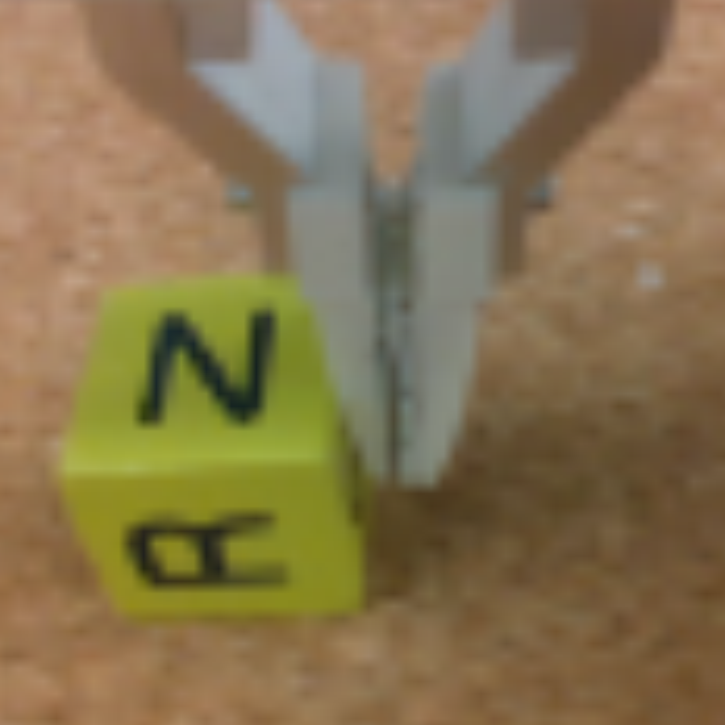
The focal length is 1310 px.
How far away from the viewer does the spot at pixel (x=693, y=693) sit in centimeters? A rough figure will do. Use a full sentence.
From where the picture was taken, the spot at pixel (x=693, y=693) is about 17 cm away.

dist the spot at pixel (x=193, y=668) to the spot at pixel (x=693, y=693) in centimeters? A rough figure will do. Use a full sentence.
A string stretched from the spot at pixel (x=193, y=668) to the spot at pixel (x=693, y=693) would measure 7 cm.

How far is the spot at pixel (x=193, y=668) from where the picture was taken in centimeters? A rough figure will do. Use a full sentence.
The range from the camera to the spot at pixel (x=193, y=668) is 18 cm.

